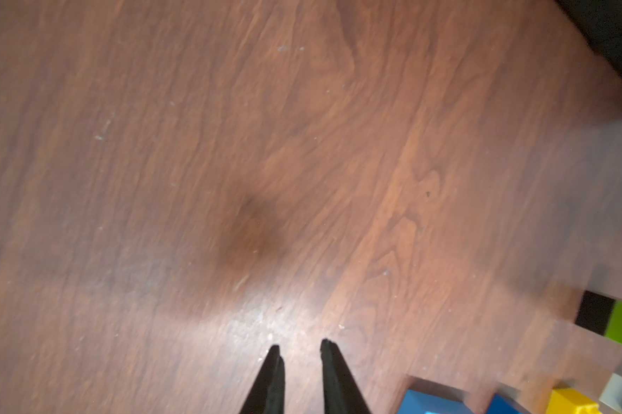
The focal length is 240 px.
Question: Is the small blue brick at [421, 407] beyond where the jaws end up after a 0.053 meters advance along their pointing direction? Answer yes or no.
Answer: No

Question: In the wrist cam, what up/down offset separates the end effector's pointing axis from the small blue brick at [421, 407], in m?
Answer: Down 0.097 meters

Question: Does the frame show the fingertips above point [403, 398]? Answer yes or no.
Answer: Yes

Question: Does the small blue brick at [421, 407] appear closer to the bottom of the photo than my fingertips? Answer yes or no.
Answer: Yes

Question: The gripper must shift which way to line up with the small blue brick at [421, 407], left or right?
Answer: Right

